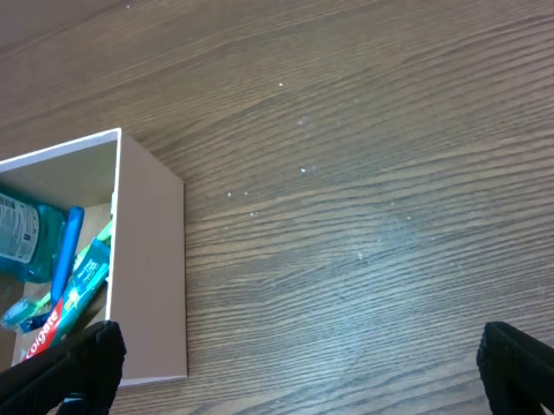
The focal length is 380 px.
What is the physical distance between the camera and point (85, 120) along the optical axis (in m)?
0.472

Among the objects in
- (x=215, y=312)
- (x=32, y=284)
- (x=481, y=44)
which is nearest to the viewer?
(x=215, y=312)

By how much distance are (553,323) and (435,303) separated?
0.079 m

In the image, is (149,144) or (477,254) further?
(149,144)

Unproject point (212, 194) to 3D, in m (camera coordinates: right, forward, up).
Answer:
(-0.063, 0.377, 0.013)

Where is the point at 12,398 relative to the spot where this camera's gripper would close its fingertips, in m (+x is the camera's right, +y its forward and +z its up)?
(-0.048, -0.031, 0.003)

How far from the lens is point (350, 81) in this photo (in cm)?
38.1

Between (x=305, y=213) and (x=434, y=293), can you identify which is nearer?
(x=434, y=293)

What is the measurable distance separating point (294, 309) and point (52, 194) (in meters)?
0.265

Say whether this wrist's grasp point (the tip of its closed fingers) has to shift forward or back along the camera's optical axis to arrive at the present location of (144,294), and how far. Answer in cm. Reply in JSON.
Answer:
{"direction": "forward", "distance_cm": 18.8}

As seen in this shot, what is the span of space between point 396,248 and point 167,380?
0.222 metres

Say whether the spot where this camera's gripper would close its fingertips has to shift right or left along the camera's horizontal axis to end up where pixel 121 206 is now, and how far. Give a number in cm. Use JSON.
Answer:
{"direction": "left", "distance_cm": 11.7}

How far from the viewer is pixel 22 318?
36.0 cm

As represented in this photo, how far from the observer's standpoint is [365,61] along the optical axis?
38.4 centimetres

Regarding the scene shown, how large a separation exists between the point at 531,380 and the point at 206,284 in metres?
0.297

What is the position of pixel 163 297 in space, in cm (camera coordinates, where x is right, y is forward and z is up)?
(-9.1, 30.8, -7.3)

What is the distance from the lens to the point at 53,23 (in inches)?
22.19

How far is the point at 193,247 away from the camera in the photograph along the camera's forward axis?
361 mm

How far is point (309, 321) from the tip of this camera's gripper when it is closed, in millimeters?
218

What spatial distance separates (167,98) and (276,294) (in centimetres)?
27.0

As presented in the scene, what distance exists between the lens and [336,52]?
400 mm

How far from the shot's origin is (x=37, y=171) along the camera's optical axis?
0.339 meters

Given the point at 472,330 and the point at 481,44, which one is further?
the point at 481,44

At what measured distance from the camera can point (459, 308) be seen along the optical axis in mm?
275

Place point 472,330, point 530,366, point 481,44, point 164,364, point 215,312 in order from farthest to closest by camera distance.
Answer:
point 481,44
point 215,312
point 164,364
point 472,330
point 530,366

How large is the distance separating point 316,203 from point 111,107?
0.969ft

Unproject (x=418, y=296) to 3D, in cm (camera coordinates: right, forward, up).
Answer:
(11.1, 28.7, -7.0)
